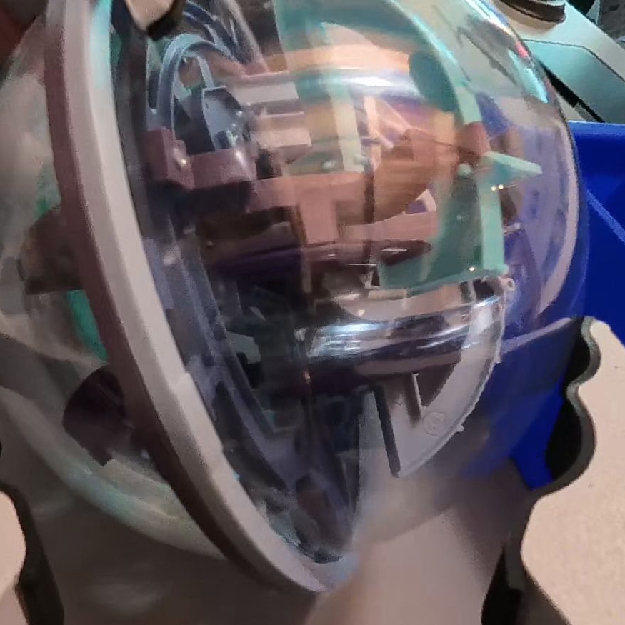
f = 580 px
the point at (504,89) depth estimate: 11.7 cm
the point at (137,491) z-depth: 10.3 cm
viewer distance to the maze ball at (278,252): 9.3 cm
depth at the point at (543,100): 12.3 cm
